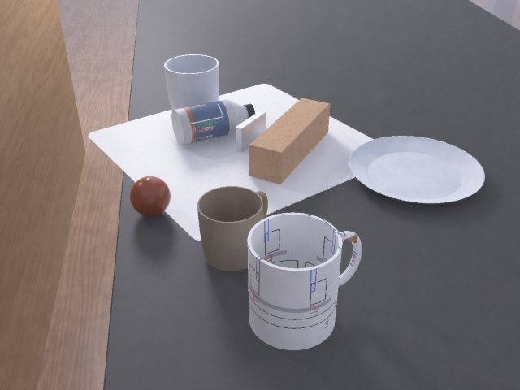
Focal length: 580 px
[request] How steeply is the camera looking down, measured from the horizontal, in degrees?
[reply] 33 degrees
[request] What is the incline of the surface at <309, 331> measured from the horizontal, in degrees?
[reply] 90 degrees
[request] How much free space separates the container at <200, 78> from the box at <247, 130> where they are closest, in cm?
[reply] 10.5 centimetres
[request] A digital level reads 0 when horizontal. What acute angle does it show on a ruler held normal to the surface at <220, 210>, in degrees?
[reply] 2 degrees
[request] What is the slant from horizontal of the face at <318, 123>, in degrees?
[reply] 90 degrees
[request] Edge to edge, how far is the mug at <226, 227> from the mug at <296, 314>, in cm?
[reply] 4.7 centimetres
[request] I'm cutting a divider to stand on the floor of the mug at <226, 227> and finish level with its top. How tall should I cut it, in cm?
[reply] 7.3 centimetres
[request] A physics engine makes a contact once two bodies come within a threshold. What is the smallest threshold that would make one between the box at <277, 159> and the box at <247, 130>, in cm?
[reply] 3.9 centimetres
